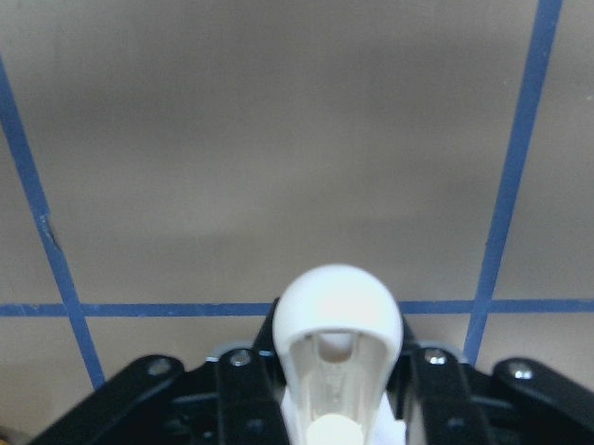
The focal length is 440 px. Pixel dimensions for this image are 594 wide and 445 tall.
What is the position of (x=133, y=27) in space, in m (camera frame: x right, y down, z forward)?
(-0.071, -0.085, 0.190)

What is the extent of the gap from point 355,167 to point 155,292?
134 mm

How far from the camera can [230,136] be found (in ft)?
0.691

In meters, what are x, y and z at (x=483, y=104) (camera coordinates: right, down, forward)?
(0.086, -0.055, 0.201)

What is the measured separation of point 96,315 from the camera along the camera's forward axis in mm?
259

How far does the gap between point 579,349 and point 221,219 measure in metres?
0.226

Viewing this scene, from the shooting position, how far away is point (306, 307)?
0.423ft

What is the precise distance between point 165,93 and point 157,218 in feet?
0.217

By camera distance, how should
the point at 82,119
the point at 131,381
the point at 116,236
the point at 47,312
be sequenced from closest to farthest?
the point at 131,381, the point at 82,119, the point at 116,236, the point at 47,312

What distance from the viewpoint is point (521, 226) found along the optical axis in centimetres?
22.8

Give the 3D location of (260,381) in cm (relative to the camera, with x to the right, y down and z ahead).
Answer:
(-0.8, 3.5, 9.6)

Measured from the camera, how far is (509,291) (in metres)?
0.246

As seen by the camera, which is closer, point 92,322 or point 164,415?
point 164,415

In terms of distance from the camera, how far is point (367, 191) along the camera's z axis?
0.222 metres

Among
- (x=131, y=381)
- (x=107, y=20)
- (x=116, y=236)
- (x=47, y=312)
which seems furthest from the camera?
(x=47, y=312)

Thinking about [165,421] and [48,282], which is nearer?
[165,421]

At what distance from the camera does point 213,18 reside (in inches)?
7.38

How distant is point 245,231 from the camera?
0.765 feet

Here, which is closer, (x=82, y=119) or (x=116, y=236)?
(x=82, y=119)

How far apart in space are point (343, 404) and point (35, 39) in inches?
7.86

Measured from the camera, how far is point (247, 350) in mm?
110

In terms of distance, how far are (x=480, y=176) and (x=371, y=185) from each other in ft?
0.178

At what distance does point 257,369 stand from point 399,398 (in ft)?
0.149
